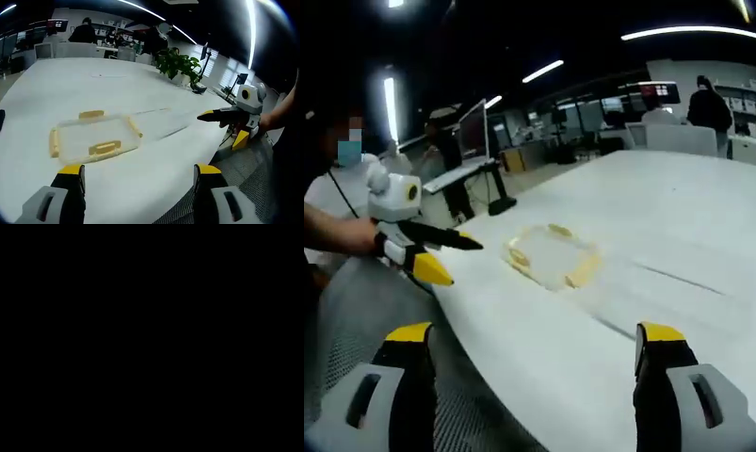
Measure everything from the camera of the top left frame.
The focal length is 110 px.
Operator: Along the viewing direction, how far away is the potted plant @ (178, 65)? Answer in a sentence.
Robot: The depth of the potted plant @ (178, 65) is 29.7 inches.
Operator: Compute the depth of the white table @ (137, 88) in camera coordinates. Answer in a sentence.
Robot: In camera coordinates, the white table @ (137, 88) has a depth of 19.6 inches.
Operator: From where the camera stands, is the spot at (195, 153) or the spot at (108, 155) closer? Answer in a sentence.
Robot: For the spot at (195, 153) versus the spot at (108, 155), closer to the camera is the spot at (108, 155).
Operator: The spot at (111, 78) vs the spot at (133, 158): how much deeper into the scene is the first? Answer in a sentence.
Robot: The depth of the spot at (111, 78) minus the depth of the spot at (133, 158) comes out to 12.6 inches.
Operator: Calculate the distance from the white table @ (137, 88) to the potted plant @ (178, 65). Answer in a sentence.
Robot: The actual distance between the white table @ (137, 88) and the potted plant @ (178, 65) is close to 17.7 inches.
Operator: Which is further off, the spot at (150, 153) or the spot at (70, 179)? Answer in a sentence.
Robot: Ranking the spot at (150, 153) and the spot at (70, 179) by depth, the farther comes out as the spot at (150, 153).
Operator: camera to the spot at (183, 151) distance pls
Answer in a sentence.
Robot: Seen from the camera, the spot at (183, 151) lies at a depth of 10.1 inches.
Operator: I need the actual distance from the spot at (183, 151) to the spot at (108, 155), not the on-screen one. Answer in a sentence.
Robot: The direct distance between the spot at (183, 151) and the spot at (108, 155) works out to 7.1 inches.
